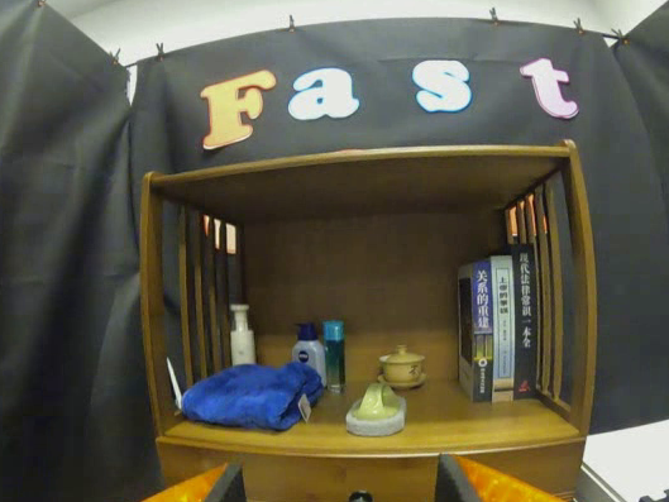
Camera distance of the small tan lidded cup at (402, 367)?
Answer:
It's roughly 71.5 centimeters from the lens.
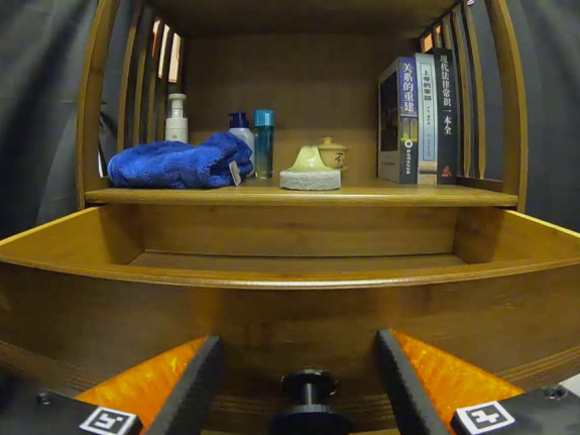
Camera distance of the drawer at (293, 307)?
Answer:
It's roughly 14.9 centimeters from the lens.
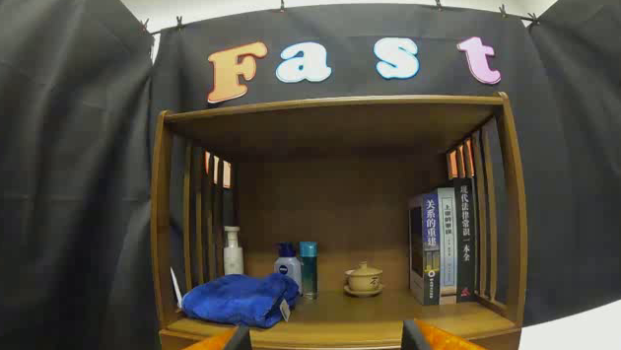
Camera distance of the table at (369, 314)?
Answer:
It's roughly 54.3 centimeters from the lens.
